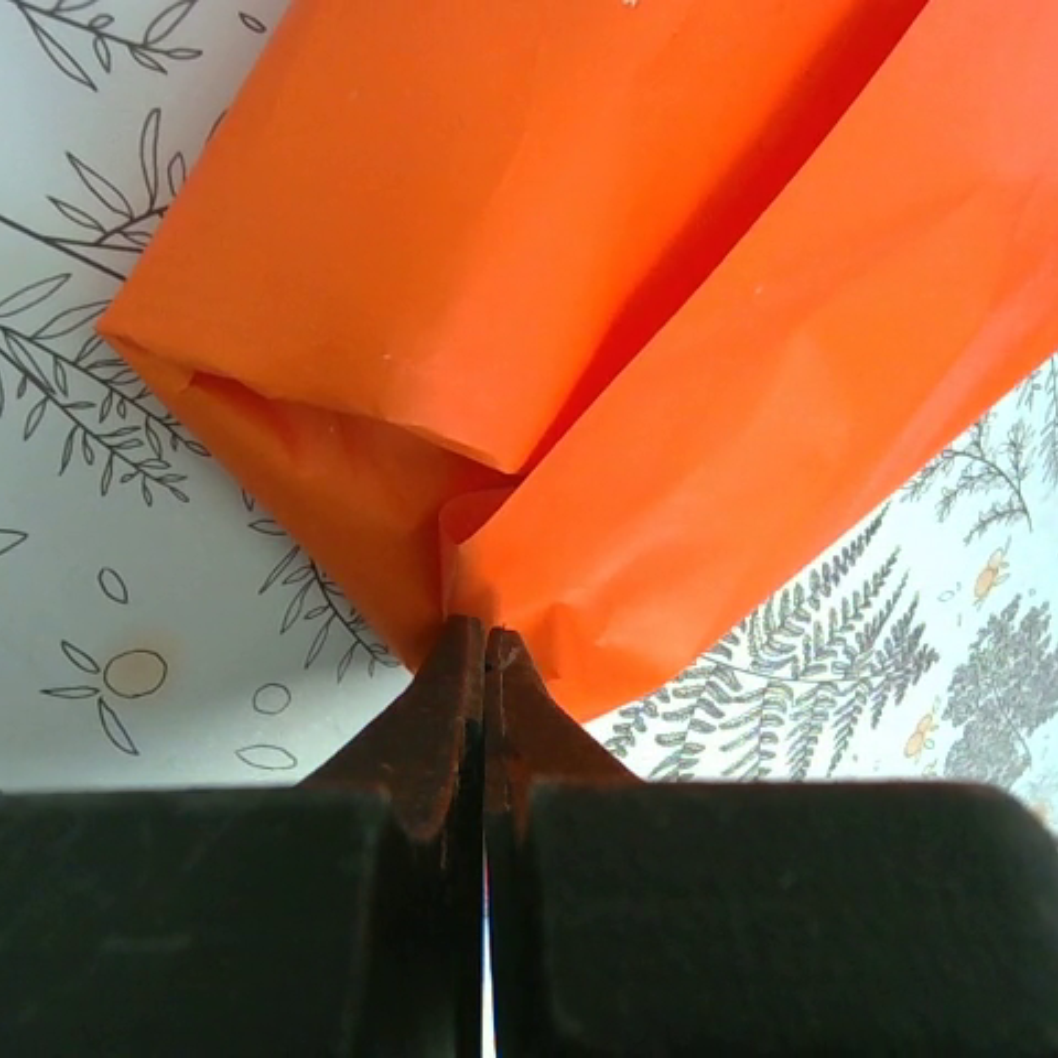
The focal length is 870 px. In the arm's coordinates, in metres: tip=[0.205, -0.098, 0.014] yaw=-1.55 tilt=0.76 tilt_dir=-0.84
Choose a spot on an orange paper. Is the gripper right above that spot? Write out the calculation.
Orange paper: pixel (662, 287)
Spot straight below the gripper: (464, 625)
Gap right in the picture ≈ 0.035 m
Gap up in the picture ≈ 0.056 m
Picture right, in the arm's axes = (cos(yaw), sin(yaw)) = (cos(-1.55), sin(-1.55)) = (0.021, -1.000)
Picture up, in the arm's axes = (-sin(yaw), cos(yaw)) = (1.000, 0.021)
Move = gap right × picture right + gap up × picture up = 0.035 × (0.021, -1.000) + 0.056 × (1.000, 0.021) = (0.057, -0.034) m
New position = tip + move = (0.205, -0.098) + (0.057, -0.034) = (0.262, -0.132) m
Distance to move = √(0.057² + (-0.034)²) = 0.066 m
Lined up (within 0.02 m)? 0.066 ≥ 0.02, so no
